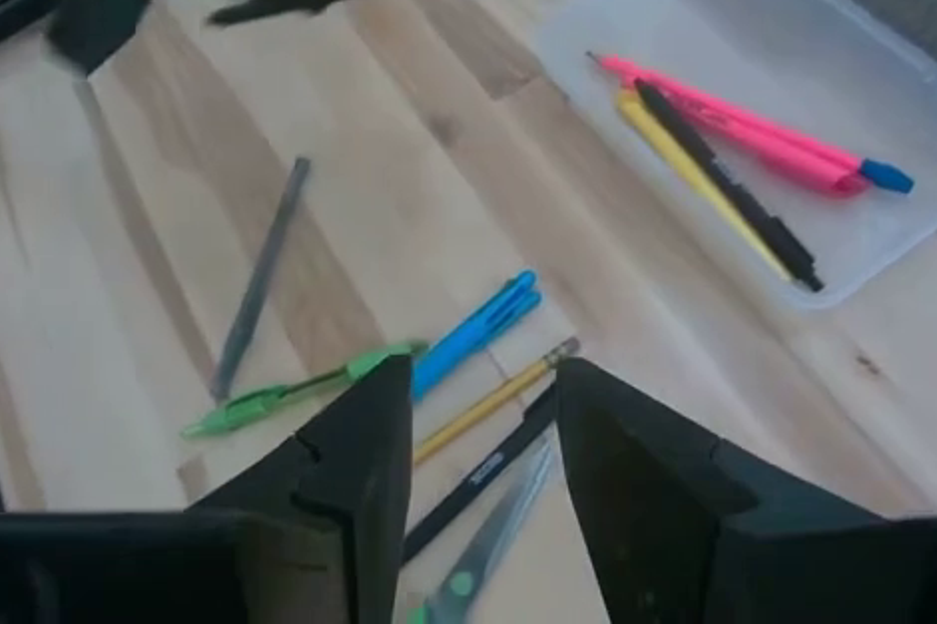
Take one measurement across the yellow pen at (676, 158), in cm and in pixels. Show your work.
Actual span ≈ 13.0 cm
Opposite edges: (619, 92), (775, 273)
Apparent span = √((775 - 619)² + (273 - 92)²) = 239 px
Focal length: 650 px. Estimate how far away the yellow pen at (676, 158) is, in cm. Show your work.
Distance = focal length · actual span / apparent span = 650 · 13.0 / 239 = 35.4 cm
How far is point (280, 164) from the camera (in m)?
0.411
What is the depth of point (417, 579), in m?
0.309
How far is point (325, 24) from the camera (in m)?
0.445
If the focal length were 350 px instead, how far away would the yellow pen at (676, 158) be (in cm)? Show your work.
Distance = focal length · actual span / apparent span = 350 · 13.0 / 239 = 19.0 cm
